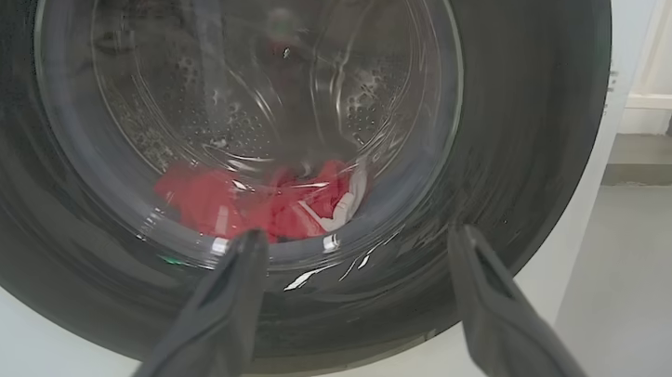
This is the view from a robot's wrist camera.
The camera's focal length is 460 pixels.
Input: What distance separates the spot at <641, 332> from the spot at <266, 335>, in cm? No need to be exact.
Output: 74 cm
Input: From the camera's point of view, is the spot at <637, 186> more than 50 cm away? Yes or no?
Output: yes
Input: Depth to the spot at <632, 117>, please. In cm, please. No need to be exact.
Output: 149 cm
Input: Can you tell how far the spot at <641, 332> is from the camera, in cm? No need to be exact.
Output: 77 cm
